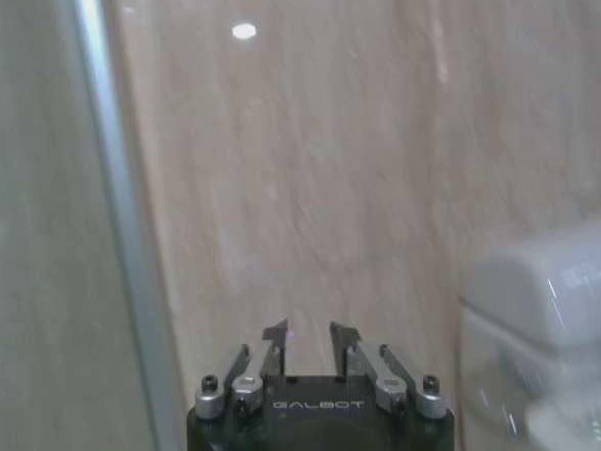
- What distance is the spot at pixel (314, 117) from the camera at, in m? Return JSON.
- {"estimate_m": 0.533}
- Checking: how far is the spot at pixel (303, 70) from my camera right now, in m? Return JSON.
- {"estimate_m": 0.528}
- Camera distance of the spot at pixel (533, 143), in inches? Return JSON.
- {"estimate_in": 19.6}
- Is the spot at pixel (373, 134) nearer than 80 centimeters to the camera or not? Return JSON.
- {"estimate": true}
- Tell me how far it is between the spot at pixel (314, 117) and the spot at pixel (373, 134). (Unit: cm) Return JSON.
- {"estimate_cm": 9.7}
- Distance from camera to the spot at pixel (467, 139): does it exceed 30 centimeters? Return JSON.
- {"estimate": true}
